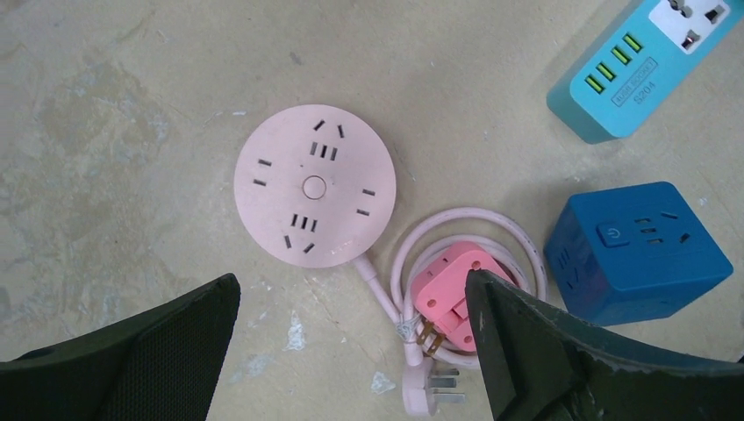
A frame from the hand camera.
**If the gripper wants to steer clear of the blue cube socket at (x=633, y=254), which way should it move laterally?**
left

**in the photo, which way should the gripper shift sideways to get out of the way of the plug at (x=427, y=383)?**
left

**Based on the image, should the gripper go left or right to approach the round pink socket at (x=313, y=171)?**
left

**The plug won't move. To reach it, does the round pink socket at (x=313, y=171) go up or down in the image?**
down

